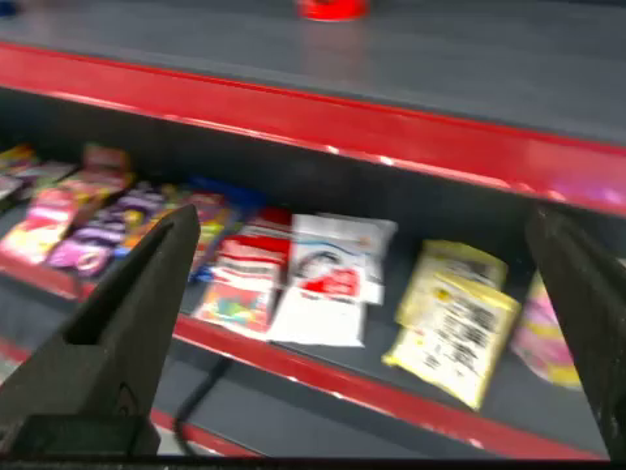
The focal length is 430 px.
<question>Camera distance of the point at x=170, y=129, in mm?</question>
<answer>around 851 mm</answer>
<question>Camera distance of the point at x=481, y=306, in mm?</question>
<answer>around 649 mm</answer>
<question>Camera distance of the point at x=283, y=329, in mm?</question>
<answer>around 647 mm</answer>
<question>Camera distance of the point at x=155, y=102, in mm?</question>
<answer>around 376 mm</answer>
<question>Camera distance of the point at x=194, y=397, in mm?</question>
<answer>around 1003 mm</answer>
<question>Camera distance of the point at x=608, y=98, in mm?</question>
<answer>around 304 mm</answer>
